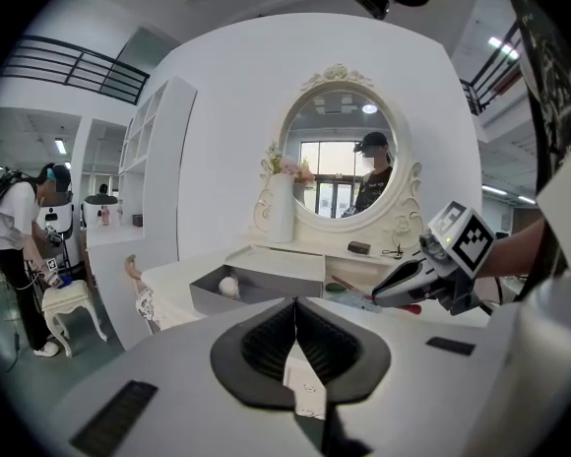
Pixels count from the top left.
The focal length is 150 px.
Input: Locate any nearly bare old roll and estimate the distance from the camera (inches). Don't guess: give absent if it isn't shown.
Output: absent
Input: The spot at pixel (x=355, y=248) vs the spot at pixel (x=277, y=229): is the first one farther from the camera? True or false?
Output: false
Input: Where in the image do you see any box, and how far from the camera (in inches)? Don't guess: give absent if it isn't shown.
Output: (x=239, y=293), 12.5 inches
